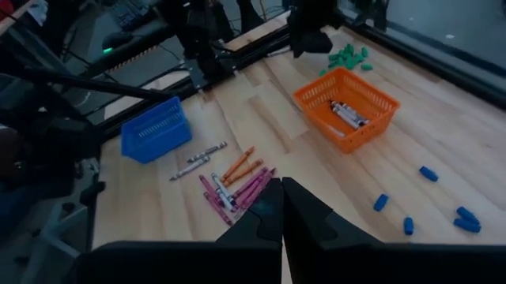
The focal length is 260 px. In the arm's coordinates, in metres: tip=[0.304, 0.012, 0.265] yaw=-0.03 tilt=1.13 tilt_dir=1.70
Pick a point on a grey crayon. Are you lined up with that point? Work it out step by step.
Grey crayon: at (213, 149)
Where the gripper would land if it went straight down: below the picture
Offset right in the picture ~ -0.192 m
Offset up in the picture ~ 0.291 m
Picture right, in the arm's axes = (cos(yaw), sin(yaw)) = (cos(-0.03), sin(-0.03)) = (1.000, -0.030)
Picture up, in the arm's axes = (-sin(yaw), cos(yaw)) = (0.030, 1.000)
Move = offset right * picture right + offset up * picture up = -0.192 * (1.000, -0.030) + 0.291 * (0.030, 1.000) = (-0.183, 0.297) m
New position = tip + move = (0.304, 0.012) + (-0.183, 0.297) = (0.121, 0.309) m
Distance to move = sqrt((-0.183)**2 + 0.297**2) = 0.349 m
Lined up (within 0.02 m)? 0.349 >= 0.02, so no
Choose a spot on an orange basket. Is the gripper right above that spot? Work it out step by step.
Orange basket: at (340, 87)
Where the gripper would land if it went straight down: below the picture
Offset right in the picture ~ 0.082 m
Offset up in the picture ~ 0.366 m
Picture right, in the arm's axes = (cos(yaw), sin(yaw)) = (cos(-0.03), sin(-0.03)) = (1.000, -0.030)
Picture up, in the arm's axes = (-sin(yaw), cos(yaw)) = (0.030, 1.000)
Move = offset right * picture right + offset up * picture up = 0.082 * (1.000, -0.030) + 0.366 * (0.030, 1.000) = (0.093, 0.364) m
New position = tip + move = (0.304, 0.012) + (0.093, 0.364) = (0.397, 0.376) m
Distance to move = sqrt(0.093**2 + 0.364**2) = 0.376 m
Lined up (within 0.02 m)? 0.376 >= 0.02, so no
